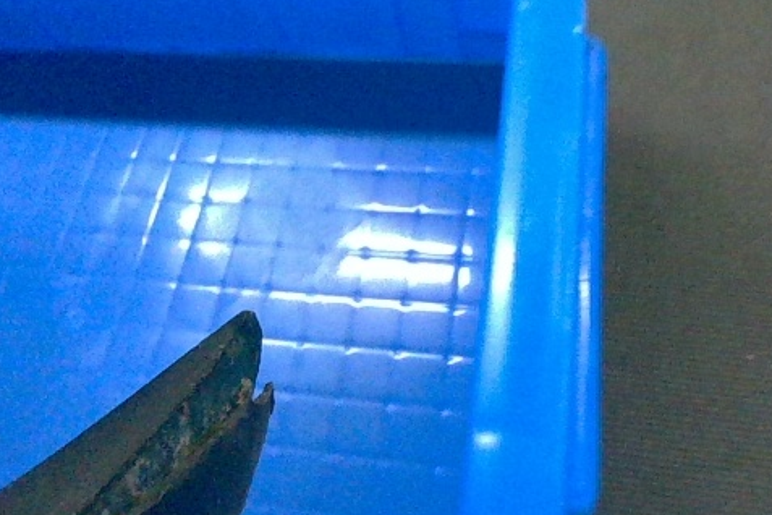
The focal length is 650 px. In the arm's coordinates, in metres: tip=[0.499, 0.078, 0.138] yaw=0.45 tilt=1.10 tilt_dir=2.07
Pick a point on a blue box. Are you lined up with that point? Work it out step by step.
Blue box: at (267, 63)
Where the gripper would land, going straight down: (522, 334)
Error right in the image ≈ -0.130 m
Error up in the image ≈ 0.200 m
Image right, in the arm's axes = (cos(yaw), sin(yaw)) = (cos(0.45), sin(0.45)) = (0.900, 0.435)
Image up, in the arm's axes = (-sin(yaw), cos(yaw)) = (-0.435, 0.900)
Move = error right · image right + error up · image up = -0.130 · (0.900, 0.435) + 0.200 · (-0.435, 0.900) = (-0.204, 0.123) m
Goal = tip + move = (0.499, 0.078) + (-0.204, 0.123) = (0.295, 0.201) m
Length of the move = √((-0.204)² + 0.123²) = 0.238 m
Lined up (within 0.02 m)? 0.238 ≥ 0.02, so no
